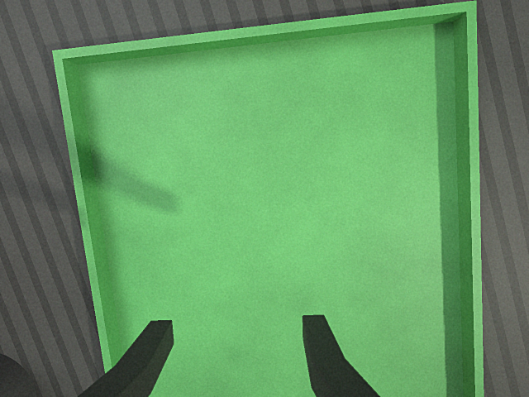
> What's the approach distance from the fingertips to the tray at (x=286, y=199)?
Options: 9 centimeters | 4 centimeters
9 centimeters
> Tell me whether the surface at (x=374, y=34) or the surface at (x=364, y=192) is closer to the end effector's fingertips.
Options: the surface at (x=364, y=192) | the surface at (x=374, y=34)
the surface at (x=364, y=192)
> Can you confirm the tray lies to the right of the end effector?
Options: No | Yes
Yes
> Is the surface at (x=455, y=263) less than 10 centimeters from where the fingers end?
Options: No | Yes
No
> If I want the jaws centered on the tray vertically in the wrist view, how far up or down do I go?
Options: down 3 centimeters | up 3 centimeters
up 3 centimeters
